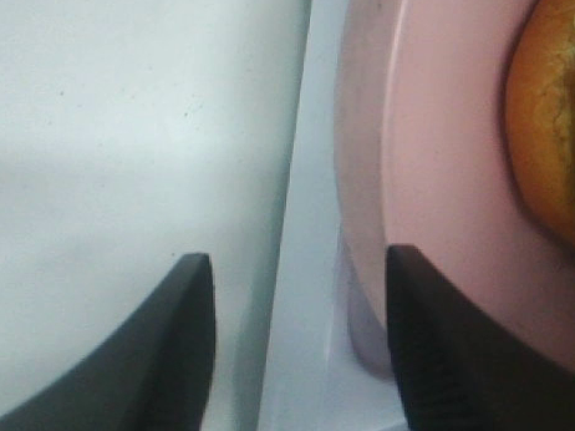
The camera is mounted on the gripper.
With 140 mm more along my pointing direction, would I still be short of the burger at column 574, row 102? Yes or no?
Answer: no
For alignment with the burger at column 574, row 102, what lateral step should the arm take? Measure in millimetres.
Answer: right 92
